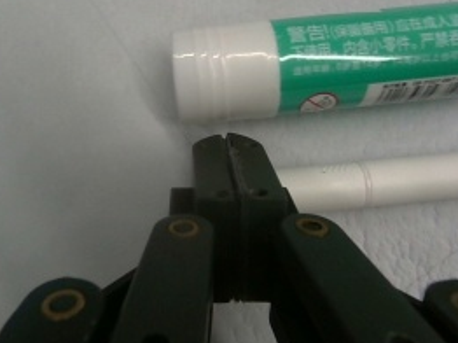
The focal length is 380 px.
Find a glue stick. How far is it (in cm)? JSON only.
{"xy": [453, 49], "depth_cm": 9.0}
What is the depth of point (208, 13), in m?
0.12
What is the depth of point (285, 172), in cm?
11.1
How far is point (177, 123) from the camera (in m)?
0.12
